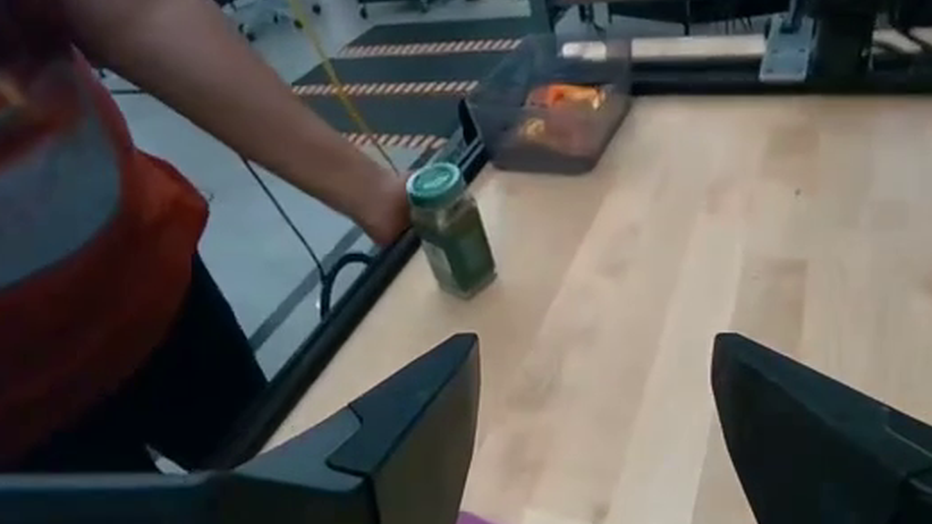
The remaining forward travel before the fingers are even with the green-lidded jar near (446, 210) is 34.2 cm.
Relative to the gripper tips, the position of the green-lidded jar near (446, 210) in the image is higher.
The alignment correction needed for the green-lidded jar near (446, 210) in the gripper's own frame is 8.4 cm to the left and 5.7 cm down.
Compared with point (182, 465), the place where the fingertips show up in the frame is higher.
